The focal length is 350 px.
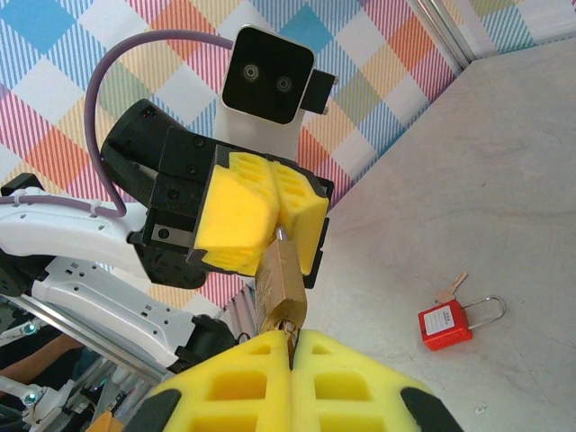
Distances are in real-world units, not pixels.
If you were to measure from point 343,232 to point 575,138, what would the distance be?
1.214 ft

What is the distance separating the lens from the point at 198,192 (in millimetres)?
189

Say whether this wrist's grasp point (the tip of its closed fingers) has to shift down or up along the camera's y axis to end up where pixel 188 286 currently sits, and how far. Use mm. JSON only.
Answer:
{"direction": "down", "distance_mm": 26}

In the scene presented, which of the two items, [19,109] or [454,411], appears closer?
[454,411]

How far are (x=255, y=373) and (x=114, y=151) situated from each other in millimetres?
220

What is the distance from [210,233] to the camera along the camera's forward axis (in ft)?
0.442

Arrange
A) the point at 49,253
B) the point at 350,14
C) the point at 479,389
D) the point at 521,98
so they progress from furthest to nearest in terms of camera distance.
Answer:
the point at 350,14
the point at 521,98
the point at 49,253
the point at 479,389

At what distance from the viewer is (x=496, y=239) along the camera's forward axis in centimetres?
41.1

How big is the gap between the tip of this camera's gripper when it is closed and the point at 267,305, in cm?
1.4

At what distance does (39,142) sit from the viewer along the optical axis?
0.663 meters

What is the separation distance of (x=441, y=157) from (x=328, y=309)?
0.324 metres

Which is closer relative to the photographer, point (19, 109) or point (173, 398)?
point (173, 398)

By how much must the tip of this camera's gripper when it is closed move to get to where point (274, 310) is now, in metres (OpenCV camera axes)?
(-0.004, -0.010, 0.002)

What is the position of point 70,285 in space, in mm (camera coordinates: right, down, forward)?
(-255, 82, 420)

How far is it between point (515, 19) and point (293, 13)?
1.371 ft

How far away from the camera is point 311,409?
57 mm

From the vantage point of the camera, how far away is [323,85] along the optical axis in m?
0.195

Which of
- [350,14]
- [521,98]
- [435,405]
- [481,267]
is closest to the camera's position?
[435,405]

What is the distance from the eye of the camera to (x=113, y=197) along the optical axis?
304mm

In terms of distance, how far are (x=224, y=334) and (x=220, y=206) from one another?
404 millimetres

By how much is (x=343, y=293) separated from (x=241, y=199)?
0.454 meters

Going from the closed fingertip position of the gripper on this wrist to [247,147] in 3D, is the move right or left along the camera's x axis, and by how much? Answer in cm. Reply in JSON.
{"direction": "left", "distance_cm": 2.2}

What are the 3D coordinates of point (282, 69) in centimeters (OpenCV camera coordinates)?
(-0.1, -7.6, 18.1)

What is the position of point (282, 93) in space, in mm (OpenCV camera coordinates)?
(-1, -66, 186)

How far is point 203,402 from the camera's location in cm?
6.0

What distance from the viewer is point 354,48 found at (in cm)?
76.2

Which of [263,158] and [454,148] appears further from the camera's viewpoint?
[454,148]
